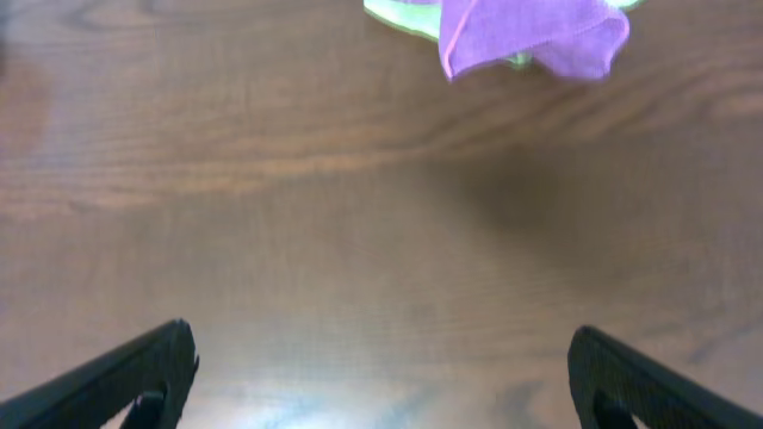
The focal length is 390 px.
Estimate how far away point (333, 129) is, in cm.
34.8
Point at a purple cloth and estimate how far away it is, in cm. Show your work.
Pixel: (570, 31)
Edges: (440, 39), (626, 39)
Size in pixels = 626 - 440 = 186 px
Real size ≈ 14.0 cm
Distance from the camera = focal length × real size / size in pixels = 390 × 14.0 / 186 = 29.4 cm
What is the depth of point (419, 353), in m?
0.287
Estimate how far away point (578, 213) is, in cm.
29.9
